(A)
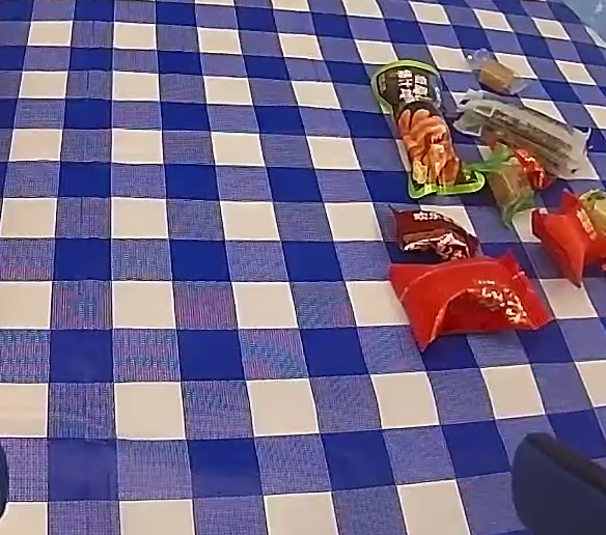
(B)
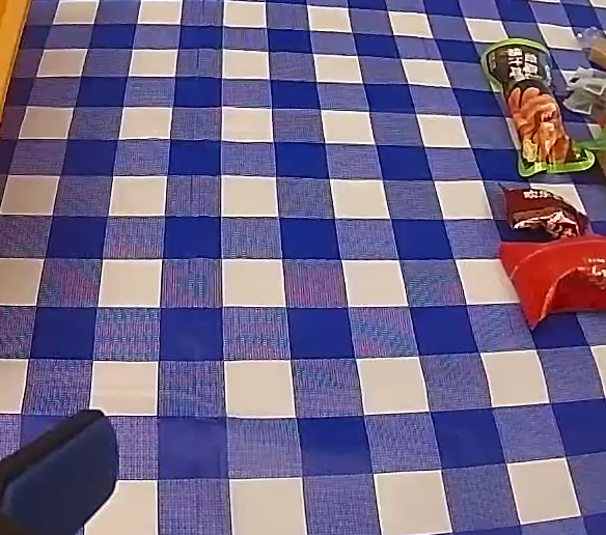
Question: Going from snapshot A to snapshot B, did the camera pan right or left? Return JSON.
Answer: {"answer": "left"}

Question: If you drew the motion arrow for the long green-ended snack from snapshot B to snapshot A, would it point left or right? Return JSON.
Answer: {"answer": "left"}

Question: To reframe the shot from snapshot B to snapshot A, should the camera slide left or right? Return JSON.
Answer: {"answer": "right"}

